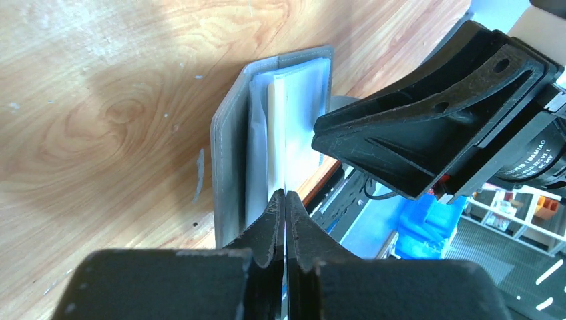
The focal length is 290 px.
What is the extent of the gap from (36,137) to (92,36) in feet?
0.135

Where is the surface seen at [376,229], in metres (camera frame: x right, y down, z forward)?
(0.171, 0.129, 0.561)

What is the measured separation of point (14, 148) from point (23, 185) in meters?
0.014

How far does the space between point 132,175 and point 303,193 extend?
6.51 inches

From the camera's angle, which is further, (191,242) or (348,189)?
(348,189)

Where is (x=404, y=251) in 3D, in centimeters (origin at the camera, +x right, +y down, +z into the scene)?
(31.8, 24.3, 78.4)

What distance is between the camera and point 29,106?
0.316 feet

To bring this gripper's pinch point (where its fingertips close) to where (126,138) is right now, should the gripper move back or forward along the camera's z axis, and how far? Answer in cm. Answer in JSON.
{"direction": "back", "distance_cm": 2.4}

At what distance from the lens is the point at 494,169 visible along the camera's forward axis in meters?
0.168

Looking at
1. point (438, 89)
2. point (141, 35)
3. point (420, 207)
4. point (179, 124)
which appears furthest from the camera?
point (420, 207)

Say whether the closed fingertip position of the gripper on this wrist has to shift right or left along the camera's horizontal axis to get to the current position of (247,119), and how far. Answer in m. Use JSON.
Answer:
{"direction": "left", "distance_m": 0.023}

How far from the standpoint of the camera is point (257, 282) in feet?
0.128

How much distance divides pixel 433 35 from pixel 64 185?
0.448 m

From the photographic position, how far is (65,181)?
0.113 meters

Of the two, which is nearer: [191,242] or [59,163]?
[59,163]

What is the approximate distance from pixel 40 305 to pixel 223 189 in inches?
3.68

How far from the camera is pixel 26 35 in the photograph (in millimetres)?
90

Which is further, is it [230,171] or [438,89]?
[438,89]

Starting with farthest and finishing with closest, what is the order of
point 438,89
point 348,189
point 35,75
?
point 348,189 > point 438,89 > point 35,75

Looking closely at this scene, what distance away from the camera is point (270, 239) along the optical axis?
85 mm

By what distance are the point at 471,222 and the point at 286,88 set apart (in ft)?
16.419

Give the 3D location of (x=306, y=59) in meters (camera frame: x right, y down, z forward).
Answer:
(0.012, -0.072, 0.199)

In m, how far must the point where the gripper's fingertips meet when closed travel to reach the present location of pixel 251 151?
0.041

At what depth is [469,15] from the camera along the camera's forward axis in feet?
1.705

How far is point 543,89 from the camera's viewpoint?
139 mm

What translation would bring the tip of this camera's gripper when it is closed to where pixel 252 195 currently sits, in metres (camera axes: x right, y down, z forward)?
(-0.022, 0.004, 0.039)

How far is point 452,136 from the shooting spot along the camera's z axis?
17.0cm
